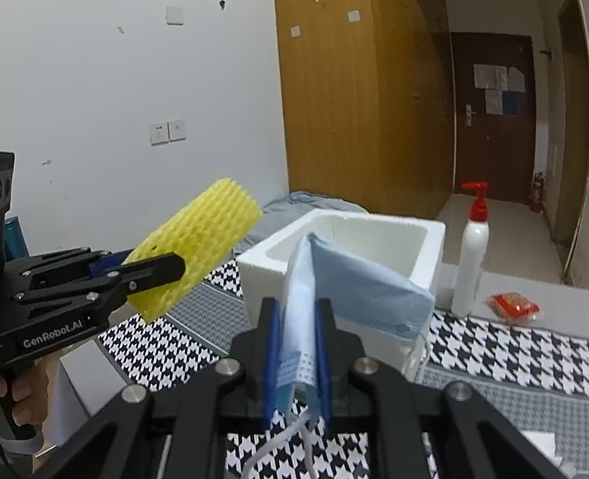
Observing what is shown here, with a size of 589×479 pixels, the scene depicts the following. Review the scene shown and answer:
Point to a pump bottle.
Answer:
(472, 262)

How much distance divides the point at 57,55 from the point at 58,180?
453 mm

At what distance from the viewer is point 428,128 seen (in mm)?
2175

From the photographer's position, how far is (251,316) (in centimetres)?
31.2

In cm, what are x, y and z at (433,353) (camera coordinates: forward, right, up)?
(35.8, 18.3, -15.1)

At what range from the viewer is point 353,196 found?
1.621m

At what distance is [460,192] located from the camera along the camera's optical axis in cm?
353.0

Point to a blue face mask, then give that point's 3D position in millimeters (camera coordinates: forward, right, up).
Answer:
(359, 287), at (149, 32, -24)

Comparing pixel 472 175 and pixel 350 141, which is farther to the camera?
pixel 472 175

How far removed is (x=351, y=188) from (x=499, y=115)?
270.2cm

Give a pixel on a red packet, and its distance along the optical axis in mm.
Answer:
(514, 304), 379 mm

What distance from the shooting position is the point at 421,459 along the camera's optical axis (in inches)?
1.88

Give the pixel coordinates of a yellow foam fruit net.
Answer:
(193, 252)

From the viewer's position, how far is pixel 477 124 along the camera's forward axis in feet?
10.018

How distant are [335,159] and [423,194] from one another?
3.510ft

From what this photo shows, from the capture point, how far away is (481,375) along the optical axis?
11.90 inches

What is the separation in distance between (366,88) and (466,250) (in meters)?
1.225

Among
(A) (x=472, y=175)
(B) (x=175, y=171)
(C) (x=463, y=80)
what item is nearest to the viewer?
(B) (x=175, y=171)

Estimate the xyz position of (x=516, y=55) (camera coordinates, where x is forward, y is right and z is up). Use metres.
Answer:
(2.384, 2.567, 2.077)

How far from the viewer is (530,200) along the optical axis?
2.843 metres

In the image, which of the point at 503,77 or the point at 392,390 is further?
the point at 503,77
